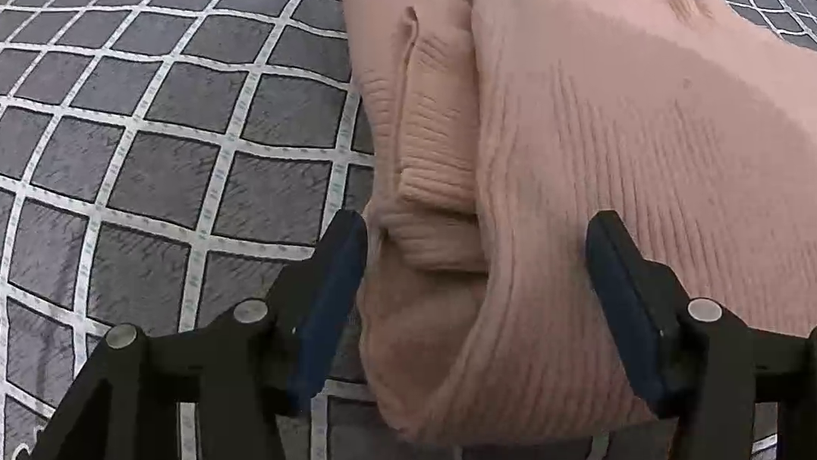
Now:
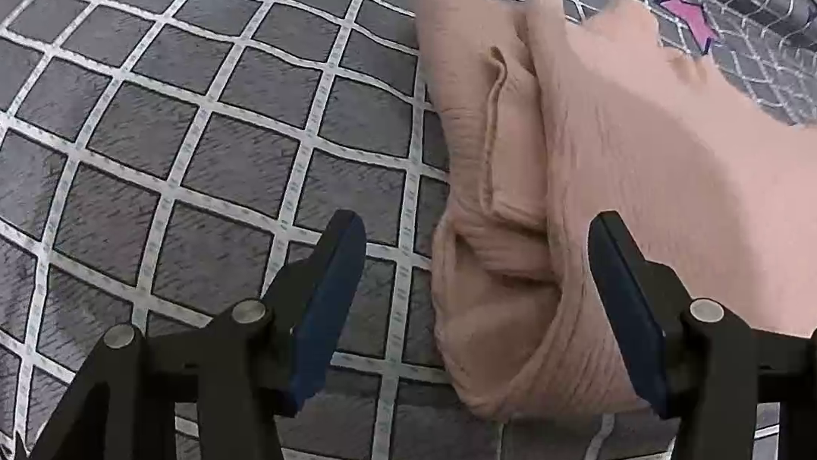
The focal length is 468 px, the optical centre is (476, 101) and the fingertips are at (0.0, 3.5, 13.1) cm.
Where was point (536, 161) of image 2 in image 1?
[467, 128]
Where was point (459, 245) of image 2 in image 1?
[384, 238]
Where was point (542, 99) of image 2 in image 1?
[477, 58]
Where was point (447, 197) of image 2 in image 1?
[372, 185]
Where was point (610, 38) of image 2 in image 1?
out of view
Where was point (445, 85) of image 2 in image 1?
[363, 60]
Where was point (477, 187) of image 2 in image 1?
[388, 168]
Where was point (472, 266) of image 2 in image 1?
[397, 261]
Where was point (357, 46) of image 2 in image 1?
[290, 41]
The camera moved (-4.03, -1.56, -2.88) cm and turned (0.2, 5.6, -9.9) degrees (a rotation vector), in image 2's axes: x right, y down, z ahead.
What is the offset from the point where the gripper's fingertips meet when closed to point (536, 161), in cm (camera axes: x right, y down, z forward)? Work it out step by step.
Same point in image 1: (467, 128)
Lens distortion: small
With the camera's turn undone = (467, 128) rotated by (-0.2, -5.6, 9.9) degrees = (417, 124)
Disparity in x = 417 - 536 = -119 px
Pixels from centre = 417 - 476 = -59 px
Depth = (focal length · move right - pixels from centre · move ahead) / disparity = (468 · (-4.03) - (-59) · (-2.88)) / (-119) = (-1886.04 - 169.92) / (-119) = -2055.96 / (-119) = 17.3 cm
Right of the camera = (x - centre x) · depth / focal length = (536 - 476) · 17.3 / 468 = 2.2 cm
Down from the camera = (y - centre y) · depth / focal length = (161 - 101) · 17.3 / 468 = 2.2 cm
From the fingertips = (right, down, depth) - fingertips = (2.2, 2.2, 17.3) - (0.0, 3.5, 13.1) = (2.2, -1.3, 4.2) cm
Between the fingers? no
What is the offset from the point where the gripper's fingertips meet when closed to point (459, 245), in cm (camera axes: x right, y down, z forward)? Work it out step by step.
Same point in image 1: (384, 238)
Lens distortion: small
With the camera's turn undone = (384, 238) rotated by (-0.2, -5.6, 9.9) degrees = (312, 221)
Disparity in x = 312 - 459 = -147 px
Pixels from centre = 312 - 476 = -164 px
Depth = (focal length · move right - pixels from centre · move ahead) / disparity = (468 · (-4.03) - (-164) · (-2.88)) / (-147) = (-1886.04 - 472.32) / (-147) = -2358.36 / (-147) = 16.0 cm
Right of the camera = (x - centre x) · depth / focal length = (459 - 476) · 16.0 / 468 = -0.6 cm
Down from the camera = (y - centre y) · depth / focal length = (245 - 101) · 16.0 / 468 = 4.9 cm
From the fingertips = (right, down, depth) - fingertips = (-0.6, 4.9, 16.0) - (0.0, 3.5, 13.1) = (-0.6, 1.4, 2.9) cm
Between the fingers? no
